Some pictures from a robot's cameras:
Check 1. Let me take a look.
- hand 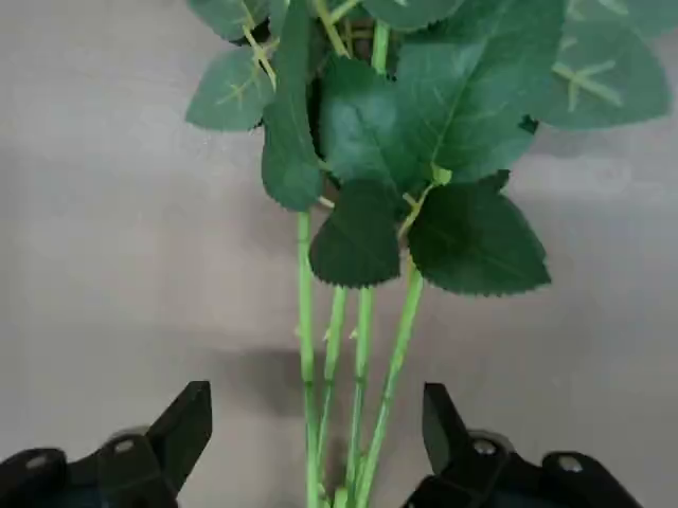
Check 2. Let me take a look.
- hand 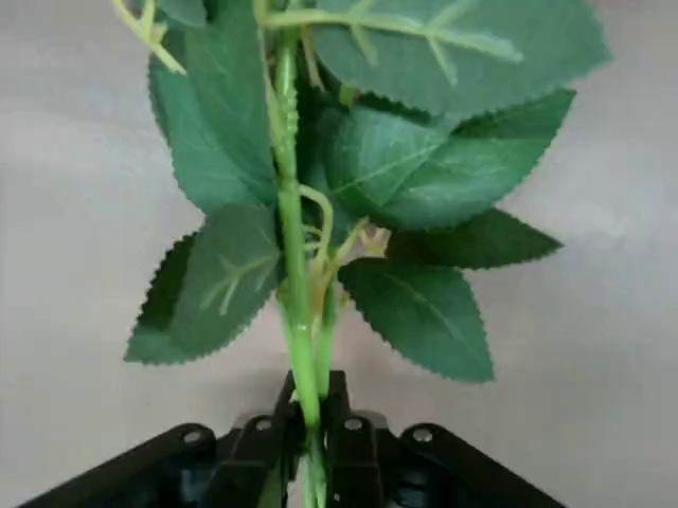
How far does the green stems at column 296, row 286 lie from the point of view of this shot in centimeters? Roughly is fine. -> 11 cm
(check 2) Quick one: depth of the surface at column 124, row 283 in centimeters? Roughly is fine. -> 17 cm
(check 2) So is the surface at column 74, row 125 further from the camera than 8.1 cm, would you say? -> yes
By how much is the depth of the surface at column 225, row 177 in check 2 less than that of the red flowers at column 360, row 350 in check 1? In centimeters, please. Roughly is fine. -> 8 cm
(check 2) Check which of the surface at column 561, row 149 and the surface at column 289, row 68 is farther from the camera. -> the surface at column 561, row 149
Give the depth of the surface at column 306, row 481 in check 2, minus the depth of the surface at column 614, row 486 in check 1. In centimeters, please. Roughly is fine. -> 4 cm
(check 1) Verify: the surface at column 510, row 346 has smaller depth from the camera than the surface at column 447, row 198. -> no
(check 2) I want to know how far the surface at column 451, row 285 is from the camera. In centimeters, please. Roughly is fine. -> 12 cm
